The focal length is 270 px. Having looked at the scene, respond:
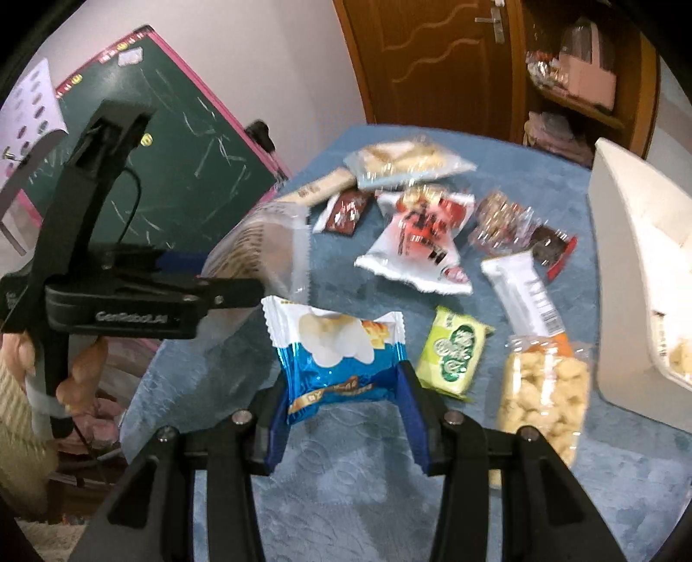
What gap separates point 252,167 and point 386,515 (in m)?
0.701

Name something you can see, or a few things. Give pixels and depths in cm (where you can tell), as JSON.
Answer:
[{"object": "dark red sachet", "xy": [346, 212], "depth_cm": 28.8}, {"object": "clear packet", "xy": [264, 242]}, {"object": "green packet", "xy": [454, 350], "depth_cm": 17.1}, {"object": "white box", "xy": [627, 260]}]

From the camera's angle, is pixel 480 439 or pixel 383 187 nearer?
pixel 480 439

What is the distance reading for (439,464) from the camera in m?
0.060

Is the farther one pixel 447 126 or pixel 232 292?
pixel 447 126

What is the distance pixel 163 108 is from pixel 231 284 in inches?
23.85

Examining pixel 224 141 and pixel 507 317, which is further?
pixel 224 141

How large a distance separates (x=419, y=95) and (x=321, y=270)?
1407mm

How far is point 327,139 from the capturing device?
1.159 meters

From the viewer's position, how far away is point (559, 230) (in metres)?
0.218

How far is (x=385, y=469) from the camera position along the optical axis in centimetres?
15.3

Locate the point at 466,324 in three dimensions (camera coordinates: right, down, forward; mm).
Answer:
(88, 19, 180)

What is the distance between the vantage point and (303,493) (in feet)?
0.499

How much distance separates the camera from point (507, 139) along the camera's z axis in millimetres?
1030

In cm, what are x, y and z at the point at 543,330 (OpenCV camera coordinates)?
(14.7, 2.4, 15.6)

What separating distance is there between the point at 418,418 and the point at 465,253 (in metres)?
0.196

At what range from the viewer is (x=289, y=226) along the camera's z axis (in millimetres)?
150

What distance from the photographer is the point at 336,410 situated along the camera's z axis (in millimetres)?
184
